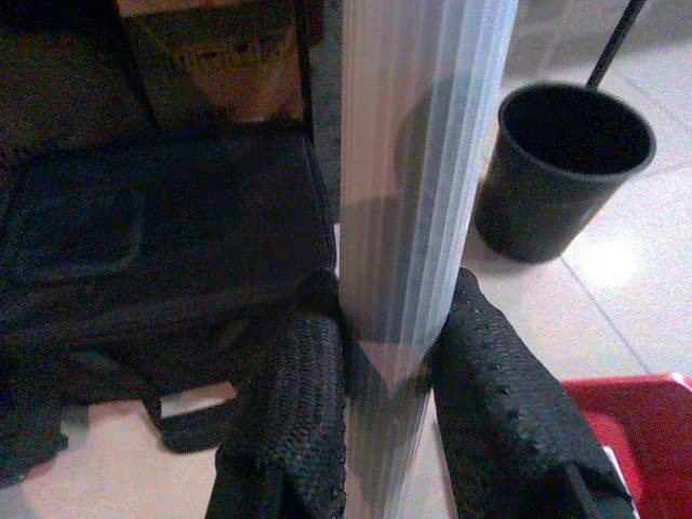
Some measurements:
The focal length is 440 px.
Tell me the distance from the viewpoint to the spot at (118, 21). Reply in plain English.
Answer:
The spot at (118, 21) lies at roughly 62.0 centimetres from the camera.
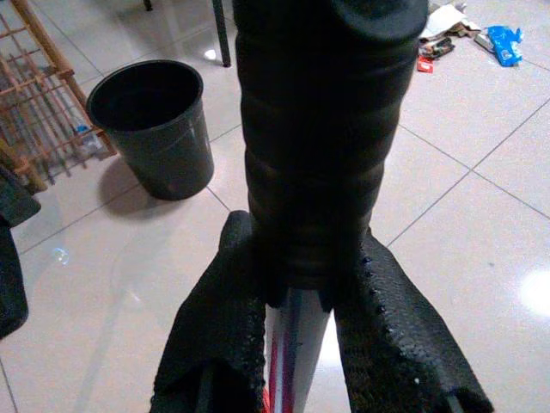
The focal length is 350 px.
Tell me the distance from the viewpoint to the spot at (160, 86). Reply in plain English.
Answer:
The spot at (160, 86) lies at roughly 87.0 centimetres from the camera.
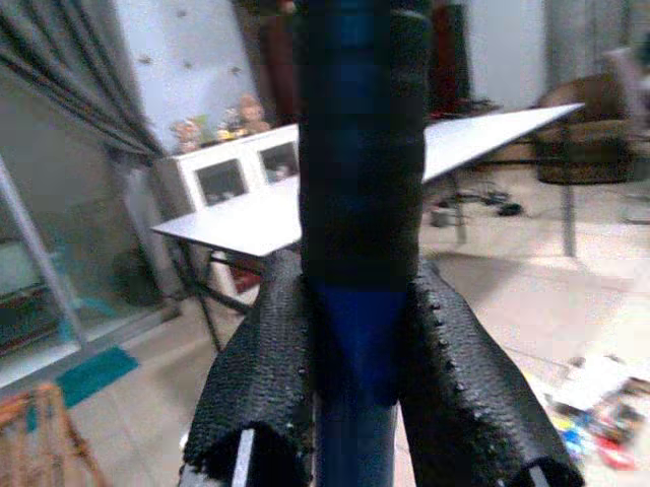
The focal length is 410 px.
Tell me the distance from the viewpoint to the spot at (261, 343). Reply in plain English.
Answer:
The spot at (261, 343) lies at roughly 6.5 centimetres from the camera.
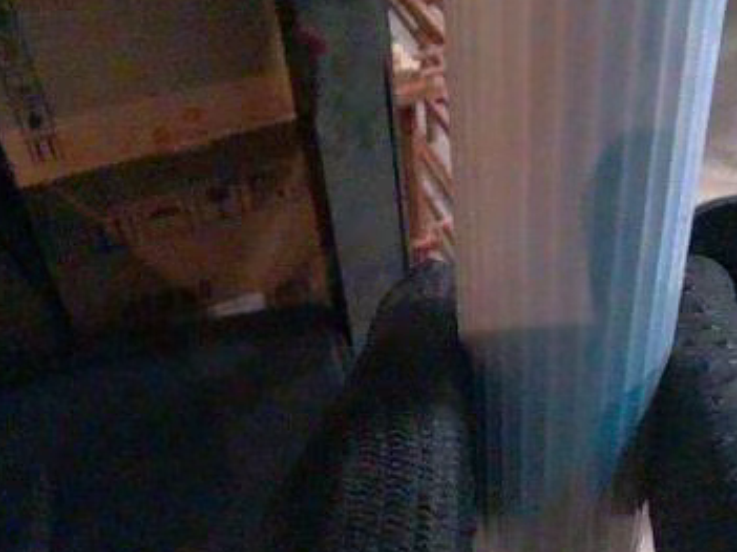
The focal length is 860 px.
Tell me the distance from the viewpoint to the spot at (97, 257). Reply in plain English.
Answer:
The spot at (97, 257) lies at roughly 90.0 centimetres from the camera.
